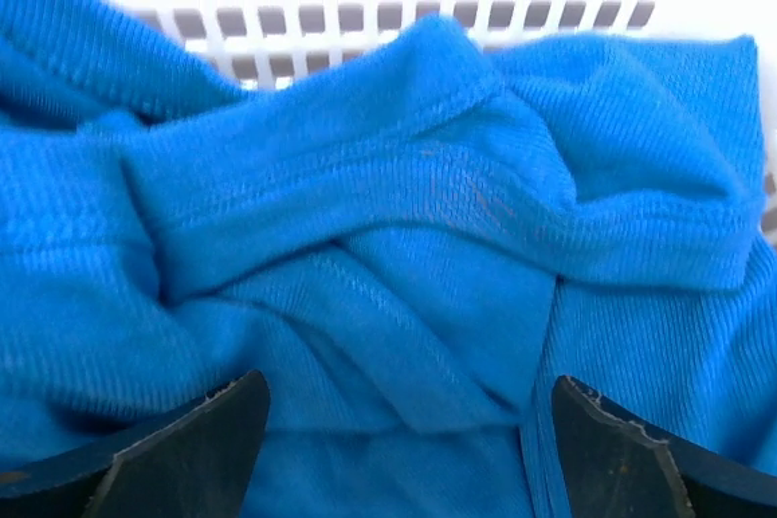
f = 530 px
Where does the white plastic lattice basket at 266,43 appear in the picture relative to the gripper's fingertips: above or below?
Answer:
above
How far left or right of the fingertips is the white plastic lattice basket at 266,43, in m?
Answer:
left: 0.04m
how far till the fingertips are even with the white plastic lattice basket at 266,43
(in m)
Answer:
0.07m
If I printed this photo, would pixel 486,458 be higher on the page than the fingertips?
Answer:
no
